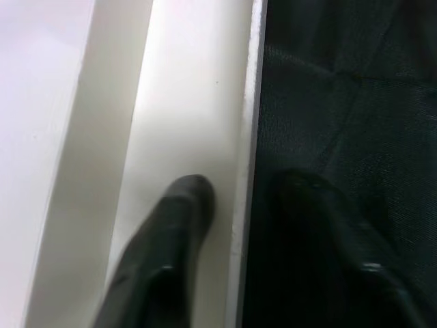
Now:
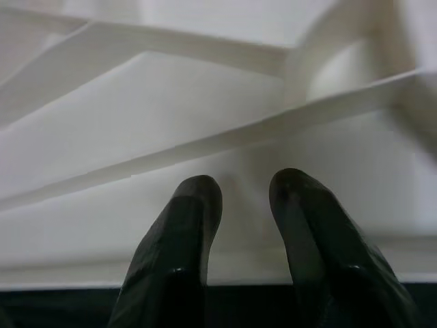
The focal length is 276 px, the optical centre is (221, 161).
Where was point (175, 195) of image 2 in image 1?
on the gripper
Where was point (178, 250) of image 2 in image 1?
on the gripper
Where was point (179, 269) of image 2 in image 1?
on the gripper
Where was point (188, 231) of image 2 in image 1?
on the gripper
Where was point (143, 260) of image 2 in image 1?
on the gripper
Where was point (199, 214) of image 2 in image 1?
on the gripper
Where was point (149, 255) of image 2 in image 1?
on the gripper
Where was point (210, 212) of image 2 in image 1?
on the gripper
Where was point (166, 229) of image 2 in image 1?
on the gripper
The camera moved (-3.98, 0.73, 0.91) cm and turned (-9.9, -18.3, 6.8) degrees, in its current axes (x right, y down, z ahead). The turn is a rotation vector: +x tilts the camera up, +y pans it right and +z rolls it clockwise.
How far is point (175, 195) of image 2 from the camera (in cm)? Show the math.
Same point in image 1: it moves with the camera, so can't triangulate
Estimated depth ≈ 8.2 cm
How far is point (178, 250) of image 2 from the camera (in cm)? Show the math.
Same point in image 1: it moves with the camera, so can't triangulate
Estimated depth ≈ 6.1 cm
